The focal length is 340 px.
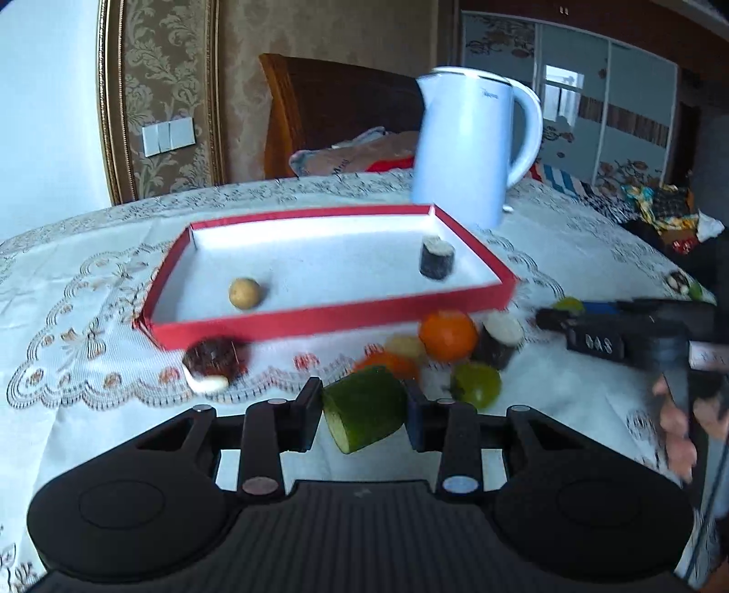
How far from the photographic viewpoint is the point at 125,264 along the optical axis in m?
0.36

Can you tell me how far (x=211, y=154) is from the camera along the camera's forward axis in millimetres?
965

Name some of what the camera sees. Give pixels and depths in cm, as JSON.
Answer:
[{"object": "small tan round fruit", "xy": [245, 293], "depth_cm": 27.8}, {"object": "red tray", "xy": [319, 319], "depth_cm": 25.7}, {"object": "dark sugarcane stub", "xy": [436, 258], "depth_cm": 33.0}]

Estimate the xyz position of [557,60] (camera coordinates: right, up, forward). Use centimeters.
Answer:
(197.2, 244.0, 234.6)

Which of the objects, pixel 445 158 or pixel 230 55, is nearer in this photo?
pixel 445 158

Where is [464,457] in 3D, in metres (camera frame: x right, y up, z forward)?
(0.024, -0.035, 0.070)

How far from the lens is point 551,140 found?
2.84 metres

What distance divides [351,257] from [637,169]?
3.65 metres

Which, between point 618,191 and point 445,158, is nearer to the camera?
point 445,158

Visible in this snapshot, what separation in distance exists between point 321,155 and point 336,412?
1181 mm

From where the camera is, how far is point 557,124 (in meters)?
2.72

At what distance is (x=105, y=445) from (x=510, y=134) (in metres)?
0.59

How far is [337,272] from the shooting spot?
0.35 metres

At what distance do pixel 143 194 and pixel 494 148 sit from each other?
905 millimetres

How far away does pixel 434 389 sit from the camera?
227 mm

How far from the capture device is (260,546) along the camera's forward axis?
4.3 cm

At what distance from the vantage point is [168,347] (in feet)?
0.77

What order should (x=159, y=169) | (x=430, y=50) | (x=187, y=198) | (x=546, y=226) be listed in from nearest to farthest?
(x=546, y=226)
(x=187, y=198)
(x=159, y=169)
(x=430, y=50)
